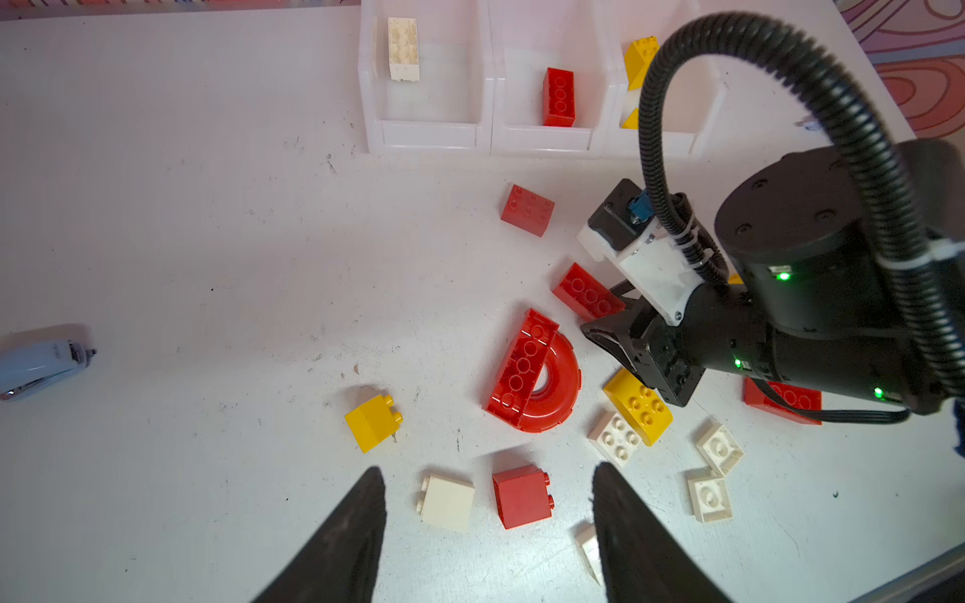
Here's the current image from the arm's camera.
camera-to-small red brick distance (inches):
10.5
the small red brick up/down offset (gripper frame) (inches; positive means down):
+6.5
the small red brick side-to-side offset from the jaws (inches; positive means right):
+1.2
